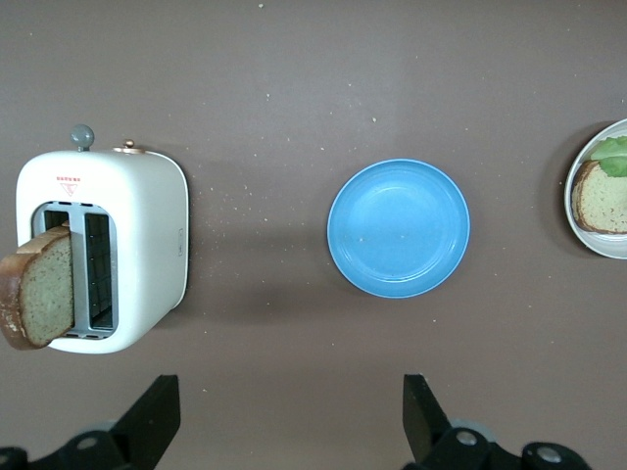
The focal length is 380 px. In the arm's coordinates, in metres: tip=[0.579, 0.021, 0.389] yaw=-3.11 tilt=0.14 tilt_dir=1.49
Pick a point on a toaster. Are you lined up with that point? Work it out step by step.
Toaster: pixel (122, 200)
Where the gripper would land: (313, 220)
Error right in the picture ≈ -0.188 m
Error up in the picture ≈ 0.053 m
Picture right, in the arm's axes = (cos(yaw), sin(yaw)) = (cos(-3.11), sin(-3.11)) = (-1.000, -0.032)
Picture up, in the arm's axes = (-sin(yaw), cos(yaw)) = (0.032, -1.000)
Move = error right × picture right + error up × picture up = -0.188 × (-1.000, -0.032) + 0.053 × (0.032, -1.000) = (0.190, -0.047) m
New position = tip + move = (0.579, 0.021) + (0.190, -0.047) = (0.769, -0.026) m
Distance to move = √(0.190² + (-0.047)²) = 0.196 m
Lined up (within 0.02 m)? 0.196 ≥ 0.02, so no
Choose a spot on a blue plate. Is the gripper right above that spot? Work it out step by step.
Blue plate: pixel (399, 219)
Where the gripper would land: (313, 220)
Error right in the picture ≈ 0.123 m
Error up in the picture ≈ -0.002 m
Picture right, in the arm's axes = (cos(yaw), sin(yaw)) = (cos(-3.11), sin(-3.11)) = (-1.000, -0.032)
Picture up, in the arm's axes = (-sin(yaw), cos(yaw)) = (0.032, -1.000)
Move = error right × picture right + error up × picture up = 0.123 × (-1.000, -0.032) + (-0.002) × (0.032, -1.000) = (-0.123, -0.002) m
New position = tip + move = (0.579, 0.021) + (-0.123, -0.002) = (0.456, 0.019) m
Distance to move = √((-0.123)² + (-0.002)²) = 0.123 m
Lined up (within 0.02 m)? 0.123 ≥ 0.02, so no
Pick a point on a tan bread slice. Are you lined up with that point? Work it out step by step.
Tan bread slice: pixel (35, 274)
Where the gripper would land: (313, 220)
Error right in the picture ≈ -0.250 m
Error up in the picture ≈ -0.007 m
Picture right, in the arm's axes = (cos(yaw), sin(yaw)) = (cos(-3.11), sin(-3.11)) = (-1.000, -0.032)
Picture up, in the arm's axes = (-sin(yaw), cos(yaw)) = (0.032, -1.000)
Move = error right × picture right + error up × picture up = -0.250 × (-1.000, -0.032) + (-0.007) × (0.032, -1.000) = (0.250, 0.015) m
New position = tip + move = (0.579, 0.021) + (0.250, 0.015) = (0.829, 0.036) m
Distance to move = √(0.250² + 0.015²) = 0.250 m
Lined up (within 0.02 m)? 0.250 ≥ 0.02, so no
